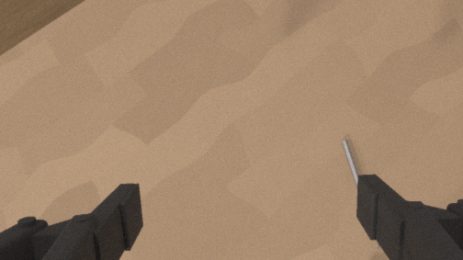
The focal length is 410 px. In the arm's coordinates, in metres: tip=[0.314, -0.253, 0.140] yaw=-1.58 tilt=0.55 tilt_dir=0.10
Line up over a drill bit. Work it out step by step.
Drill bit: at (352, 164)
Going straight down, the gripper lands at: (260, 221)
Gap right in the picture ≈ 0.055 m
Gap up in the picture ≈ 0.030 m
Picture right, in the arm's axes = (cos(yaw), sin(yaw)) = (cos(-1.58), sin(-1.58)) = (-0.009, -1.000)
Picture up, in the arm's axes = (-sin(yaw), cos(yaw)) = (1.000, -0.009)
Move = gap right × picture right + gap up × picture up = 0.055 × (-0.009, -1.000) + 0.030 × (1.000, -0.009) = (0.030, -0.055) m
Target = tip + move = (0.314, -0.253) + (0.030, -0.055) = (0.344, -0.308) m
Distance to move = √(0.030² + (-0.055)²) = 0.063 m
Lined up before moving (within 0.02 m)? 0.063 ≥ 0.02, so no
